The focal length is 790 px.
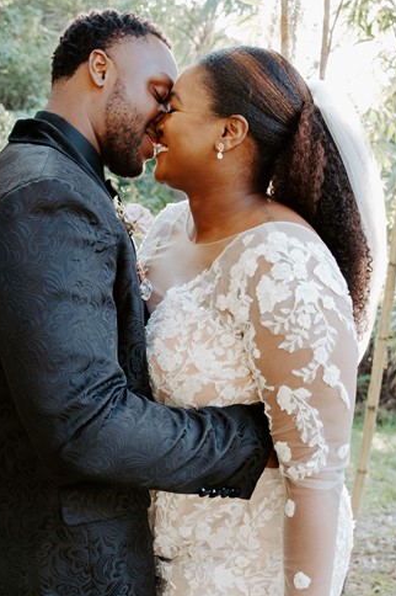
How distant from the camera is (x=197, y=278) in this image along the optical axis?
1.54m

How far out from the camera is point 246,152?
1.56 m

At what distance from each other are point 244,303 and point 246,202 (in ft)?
0.86

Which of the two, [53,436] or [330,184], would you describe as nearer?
[53,436]

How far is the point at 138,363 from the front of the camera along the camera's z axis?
1.43 metres

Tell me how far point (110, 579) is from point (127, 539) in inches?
2.9

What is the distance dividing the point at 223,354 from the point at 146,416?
9.4 inches

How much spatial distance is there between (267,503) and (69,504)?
0.42 meters

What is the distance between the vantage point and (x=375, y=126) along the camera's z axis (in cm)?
435

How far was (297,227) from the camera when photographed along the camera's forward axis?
4.84 feet

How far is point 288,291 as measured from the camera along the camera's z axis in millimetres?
1369

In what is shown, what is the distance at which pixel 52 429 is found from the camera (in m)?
1.21

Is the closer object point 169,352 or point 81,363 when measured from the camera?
point 81,363

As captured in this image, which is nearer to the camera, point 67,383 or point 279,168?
point 67,383

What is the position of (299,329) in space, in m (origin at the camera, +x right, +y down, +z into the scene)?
(0.17, 0.05, 1.36)

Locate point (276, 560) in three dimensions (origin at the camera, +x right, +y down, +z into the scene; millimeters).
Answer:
(153, 516, 1546)

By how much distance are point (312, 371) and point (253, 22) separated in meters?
2.58

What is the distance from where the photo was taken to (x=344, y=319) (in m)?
1.41

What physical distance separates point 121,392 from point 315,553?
1.55 ft

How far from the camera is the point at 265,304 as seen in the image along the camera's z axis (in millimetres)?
1379

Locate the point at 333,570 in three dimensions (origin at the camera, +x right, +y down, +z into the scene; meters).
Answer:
(0.27, 0.54, 1.55)
